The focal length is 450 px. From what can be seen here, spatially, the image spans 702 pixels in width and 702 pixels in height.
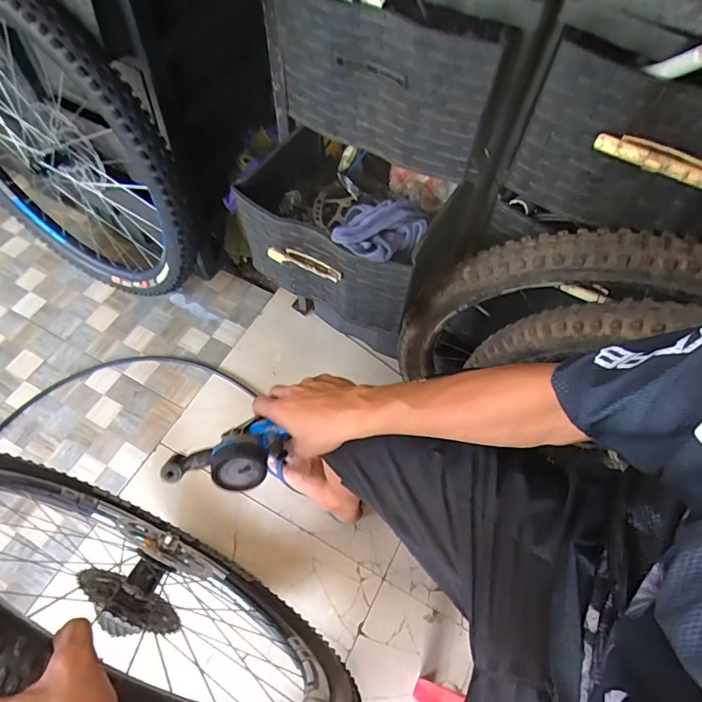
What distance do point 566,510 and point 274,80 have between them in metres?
0.728

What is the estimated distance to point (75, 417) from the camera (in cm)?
109.2

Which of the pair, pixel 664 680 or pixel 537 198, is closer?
pixel 664 680

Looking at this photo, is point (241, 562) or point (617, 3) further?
point (241, 562)

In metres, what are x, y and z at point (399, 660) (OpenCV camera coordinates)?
(0.096, 0.606, 0.881)

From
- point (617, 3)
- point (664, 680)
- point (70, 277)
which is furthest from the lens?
point (70, 277)

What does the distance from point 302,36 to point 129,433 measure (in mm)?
912

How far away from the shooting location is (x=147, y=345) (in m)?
1.192

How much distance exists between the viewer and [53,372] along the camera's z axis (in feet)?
3.769

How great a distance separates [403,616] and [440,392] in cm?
67.4

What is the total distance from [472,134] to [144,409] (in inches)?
37.38

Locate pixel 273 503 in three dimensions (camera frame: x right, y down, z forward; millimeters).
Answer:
(-172, 339, 998)

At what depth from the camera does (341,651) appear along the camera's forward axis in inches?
34.76

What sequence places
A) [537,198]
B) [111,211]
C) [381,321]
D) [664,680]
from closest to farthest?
[664,680], [537,198], [381,321], [111,211]

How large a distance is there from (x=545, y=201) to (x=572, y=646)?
0.508 metres

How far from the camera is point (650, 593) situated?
34.3 centimetres

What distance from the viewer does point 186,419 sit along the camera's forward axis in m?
1.102

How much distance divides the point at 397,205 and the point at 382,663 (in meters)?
0.849

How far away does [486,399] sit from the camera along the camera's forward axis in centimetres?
44.4

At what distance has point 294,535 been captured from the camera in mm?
981

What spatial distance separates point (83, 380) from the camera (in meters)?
1.139

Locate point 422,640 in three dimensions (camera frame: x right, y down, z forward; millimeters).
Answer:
(143, 579, 898)

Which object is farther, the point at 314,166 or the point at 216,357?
the point at 216,357
